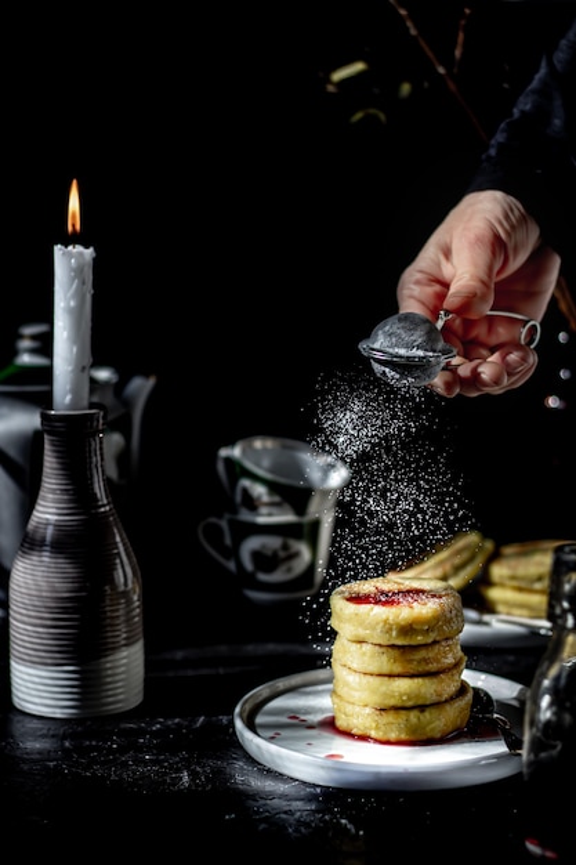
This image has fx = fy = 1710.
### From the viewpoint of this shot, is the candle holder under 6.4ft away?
Yes.

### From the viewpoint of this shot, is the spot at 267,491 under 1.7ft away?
No.

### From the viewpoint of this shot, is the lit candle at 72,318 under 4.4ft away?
Yes.

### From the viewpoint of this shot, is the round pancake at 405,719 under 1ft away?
No.

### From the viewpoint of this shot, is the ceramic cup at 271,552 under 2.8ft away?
No.

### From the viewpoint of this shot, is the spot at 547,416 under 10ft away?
Yes.

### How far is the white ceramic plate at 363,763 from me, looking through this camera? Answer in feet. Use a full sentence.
In this image, the depth of the white ceramic plate at 363,763 is roughly 2.9ft.

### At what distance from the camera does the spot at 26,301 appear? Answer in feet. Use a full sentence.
The camera sees the spot at 26,301 at a depth of 4.6ft.

